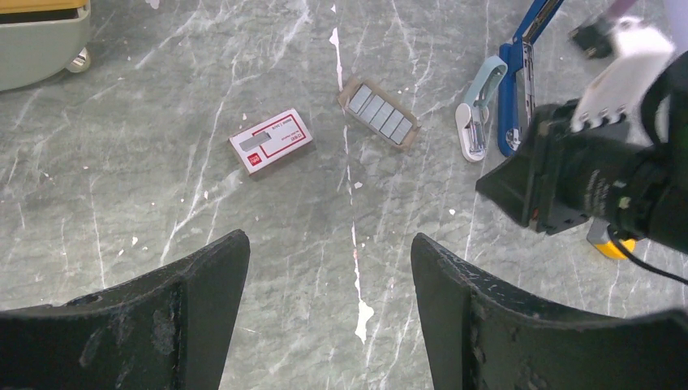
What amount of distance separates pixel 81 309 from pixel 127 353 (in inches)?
0.47

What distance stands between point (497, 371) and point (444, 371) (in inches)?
1.51

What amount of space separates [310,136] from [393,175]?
0.100 meters

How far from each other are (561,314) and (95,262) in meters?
0.318

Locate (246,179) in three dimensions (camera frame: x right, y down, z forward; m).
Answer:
(-0.090, -0.017, 0.324)

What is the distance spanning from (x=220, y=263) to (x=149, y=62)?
0.927ft

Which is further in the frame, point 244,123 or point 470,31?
point 470,31

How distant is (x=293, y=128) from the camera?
33.0cm

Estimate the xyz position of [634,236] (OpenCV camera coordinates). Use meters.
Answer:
(0.197, 0.027, 0.234)

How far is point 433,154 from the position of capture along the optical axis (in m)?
0.393

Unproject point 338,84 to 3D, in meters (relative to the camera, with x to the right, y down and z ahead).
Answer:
(-0.005, -0.120, 0.372)

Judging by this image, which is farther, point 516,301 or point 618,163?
point 618,163

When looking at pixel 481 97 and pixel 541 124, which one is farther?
pixel 481 97

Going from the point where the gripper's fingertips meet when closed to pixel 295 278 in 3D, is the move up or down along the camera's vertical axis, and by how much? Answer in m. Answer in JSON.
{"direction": "down", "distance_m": 0.057}

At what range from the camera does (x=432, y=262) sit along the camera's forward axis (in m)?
0.113

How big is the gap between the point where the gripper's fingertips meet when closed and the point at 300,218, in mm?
187

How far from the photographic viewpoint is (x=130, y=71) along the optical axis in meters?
0.309

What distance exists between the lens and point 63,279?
267 mm

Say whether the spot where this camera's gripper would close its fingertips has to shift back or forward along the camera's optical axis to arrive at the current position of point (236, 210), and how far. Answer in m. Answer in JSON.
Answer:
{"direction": "forward", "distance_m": 0.167}

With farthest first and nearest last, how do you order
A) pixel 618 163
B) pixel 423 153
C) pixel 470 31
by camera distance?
pixel 470 31, pixel 423 153, pixel 618 163

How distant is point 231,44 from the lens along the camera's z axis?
34.3 centimetres

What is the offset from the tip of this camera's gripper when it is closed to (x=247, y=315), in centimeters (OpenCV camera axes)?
(-7.7, 8.5, 15.4)

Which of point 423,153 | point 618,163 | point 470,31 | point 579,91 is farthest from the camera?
point 579,91

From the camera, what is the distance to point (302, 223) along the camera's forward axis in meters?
0.333

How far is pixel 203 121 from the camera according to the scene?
321 millimetres

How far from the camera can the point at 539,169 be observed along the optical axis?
264mm

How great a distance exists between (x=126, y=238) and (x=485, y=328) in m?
0.297
